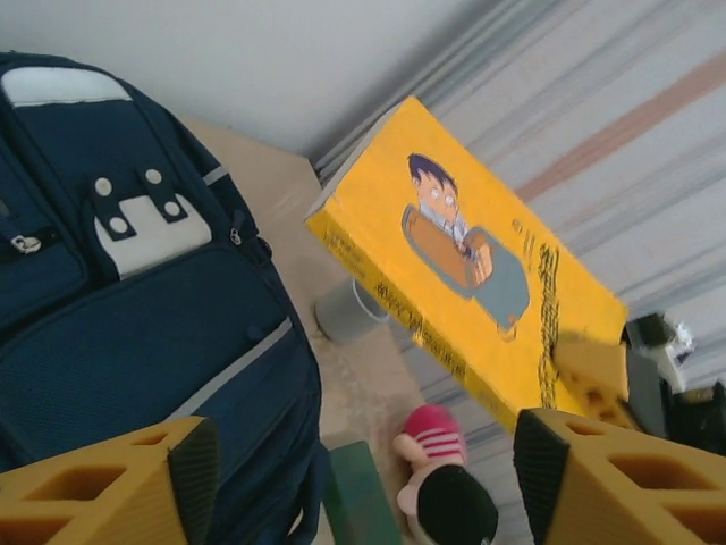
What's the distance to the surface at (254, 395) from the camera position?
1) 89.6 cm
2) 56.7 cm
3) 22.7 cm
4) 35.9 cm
4
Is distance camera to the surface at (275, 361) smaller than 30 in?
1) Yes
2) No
1
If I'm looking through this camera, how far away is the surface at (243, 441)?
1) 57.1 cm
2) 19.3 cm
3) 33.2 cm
3
